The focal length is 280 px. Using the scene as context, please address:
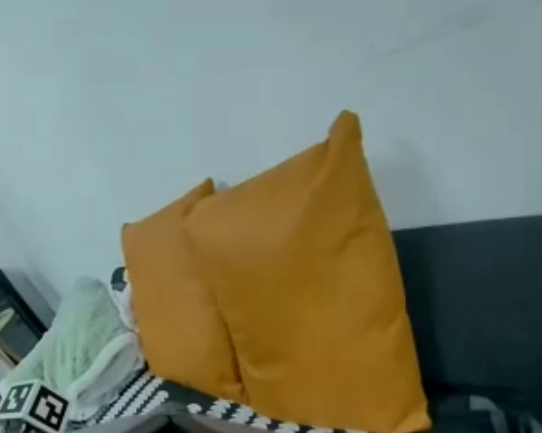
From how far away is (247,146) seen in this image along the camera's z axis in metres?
0.571

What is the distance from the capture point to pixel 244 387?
0.539 m

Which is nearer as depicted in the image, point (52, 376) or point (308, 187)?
point (308, 187)

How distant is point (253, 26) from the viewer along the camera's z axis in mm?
464

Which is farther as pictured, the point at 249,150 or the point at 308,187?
the point at 249,150

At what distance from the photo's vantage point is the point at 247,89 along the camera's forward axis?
20.46 inches

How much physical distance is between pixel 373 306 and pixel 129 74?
68.8 cm

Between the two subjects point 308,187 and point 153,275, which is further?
point 153,275

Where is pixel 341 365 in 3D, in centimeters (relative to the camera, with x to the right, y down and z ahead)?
(12.6, 23.1, 42.5)

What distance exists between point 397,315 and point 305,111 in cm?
35.8

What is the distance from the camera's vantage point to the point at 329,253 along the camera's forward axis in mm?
419

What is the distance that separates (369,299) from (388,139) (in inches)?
9.86

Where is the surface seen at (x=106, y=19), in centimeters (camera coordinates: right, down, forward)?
(-34.1, -48.9, 53.7)

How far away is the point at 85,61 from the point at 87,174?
0.348m

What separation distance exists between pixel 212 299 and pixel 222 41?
0.495m

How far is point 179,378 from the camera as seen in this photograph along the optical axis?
62.4cm

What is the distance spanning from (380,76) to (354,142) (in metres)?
0.124

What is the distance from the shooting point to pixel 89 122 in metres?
0.695

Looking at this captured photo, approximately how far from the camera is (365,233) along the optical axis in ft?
1.376

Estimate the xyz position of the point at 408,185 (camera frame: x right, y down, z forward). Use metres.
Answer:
(0.228, -0.055, 0.483)

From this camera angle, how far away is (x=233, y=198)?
0.483 m
